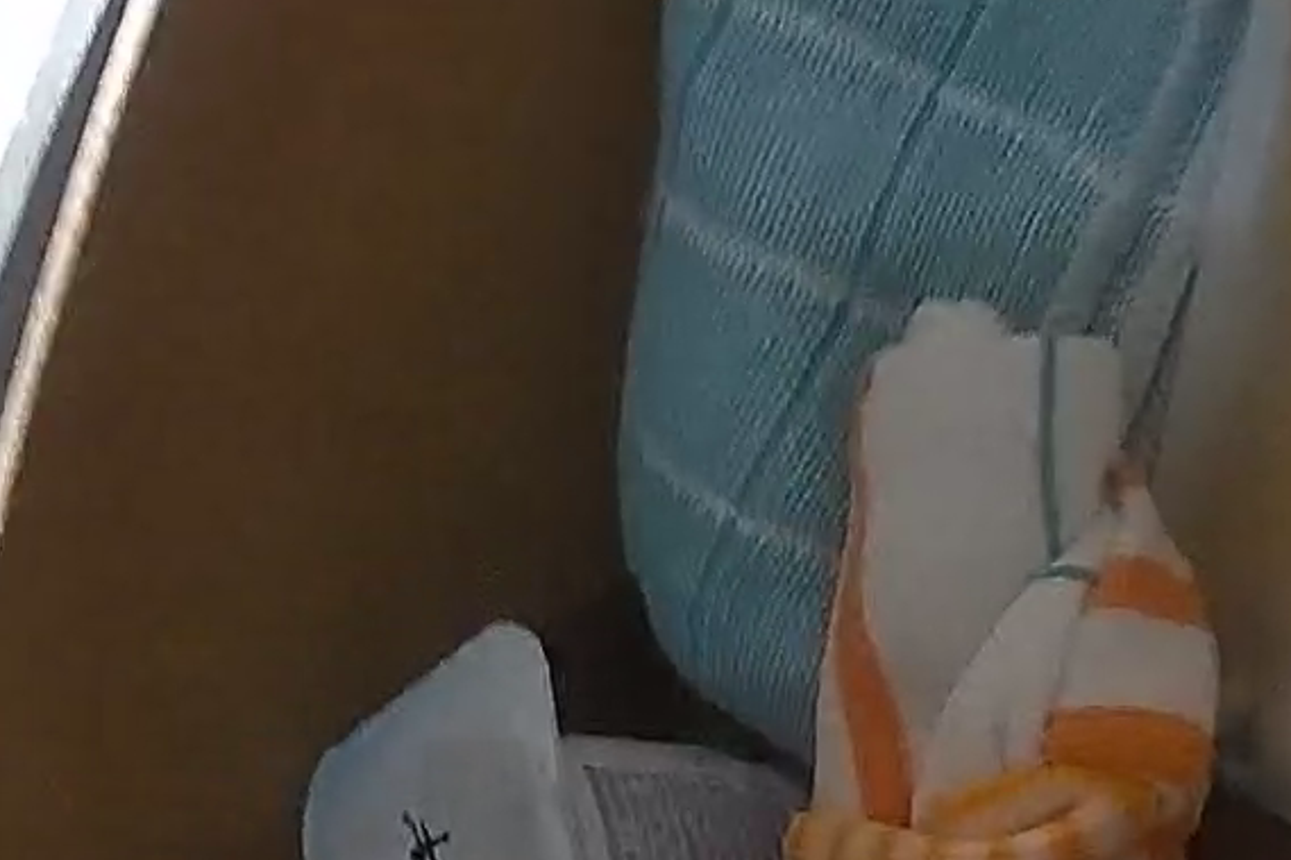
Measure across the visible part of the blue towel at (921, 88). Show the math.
True size ≈ 6.0 cm
Endpoints: (666, 30), (1199, 152)
Apparent size = √((1199 - 666)² + (152 - 30)²) = 547 px
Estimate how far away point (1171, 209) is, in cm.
18.2
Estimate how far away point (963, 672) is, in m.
0.14
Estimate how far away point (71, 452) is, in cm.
16.6
